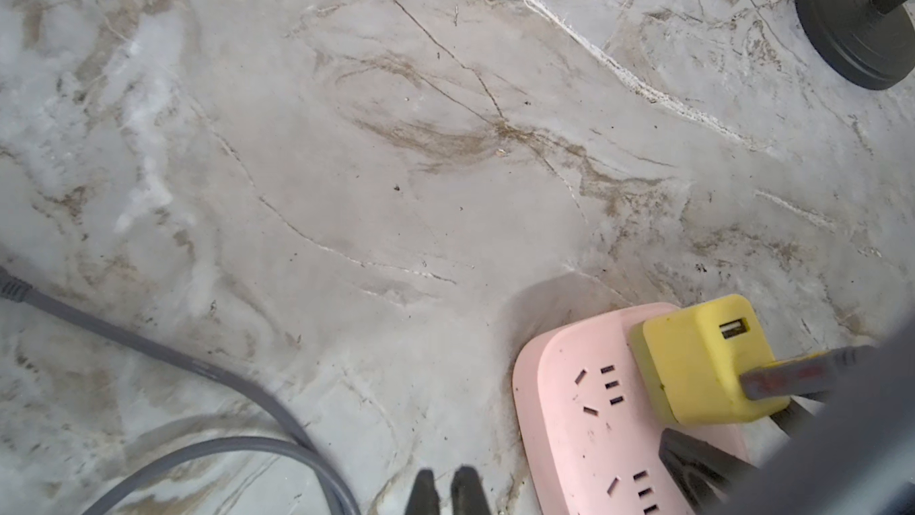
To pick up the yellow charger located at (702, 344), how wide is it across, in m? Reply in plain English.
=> The yellow charger located at (702, 344) is approximately 0.05m in width.
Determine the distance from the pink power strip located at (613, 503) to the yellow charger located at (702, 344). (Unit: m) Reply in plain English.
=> The distance of the pink power strip located at (613, 503) from the yellow charger located at (702, 344) is about 0.07m.
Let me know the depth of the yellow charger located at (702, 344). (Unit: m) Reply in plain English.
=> From the viewpoint of this photo, the yellow charger located at (702, 344) is 0.16m away.
